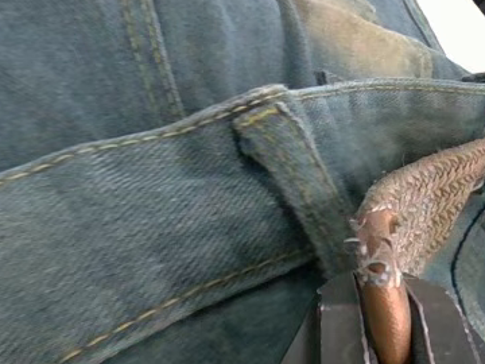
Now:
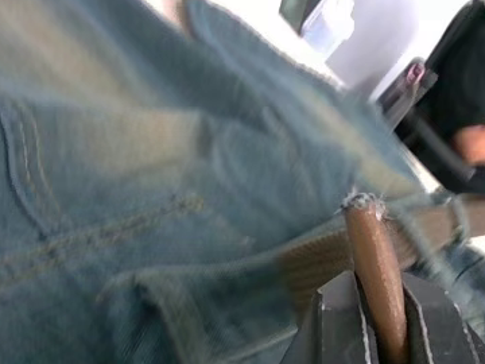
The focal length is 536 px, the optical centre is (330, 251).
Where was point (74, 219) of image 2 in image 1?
[100, 119]
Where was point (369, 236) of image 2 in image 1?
moved
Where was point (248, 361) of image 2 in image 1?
hidden
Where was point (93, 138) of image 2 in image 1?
out of view
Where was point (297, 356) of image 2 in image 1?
on the gripper
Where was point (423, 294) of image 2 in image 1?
on the gripper
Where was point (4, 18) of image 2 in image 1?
out of view
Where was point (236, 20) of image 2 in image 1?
out of view
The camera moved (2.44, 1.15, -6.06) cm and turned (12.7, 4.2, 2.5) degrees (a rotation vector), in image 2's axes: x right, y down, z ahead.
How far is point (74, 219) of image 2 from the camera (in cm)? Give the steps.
Same point in image 1: (100, 119)
Lens distortion: small
With the camera's turn undone = (100, 119) rotated by (-12.7, -4.2, -2.5) degrees = (56, 249)
Shift in y = 249 - 219 = 30 px
Pixels from centre = 249 - 251 = -2 px
Depth = (focal length * move down - pixels from centre * move ahead) / shift = (536 * 1.15 - (-2) * (-6.06)) / 30 = (616.4 - 12.12) / 30 = 604.28 / 30 = 20.1 cm
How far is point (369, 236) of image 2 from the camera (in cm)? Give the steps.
Same point in image 1: it moved, so can't triangulate
Estimated depth ≈ 8.3 cm
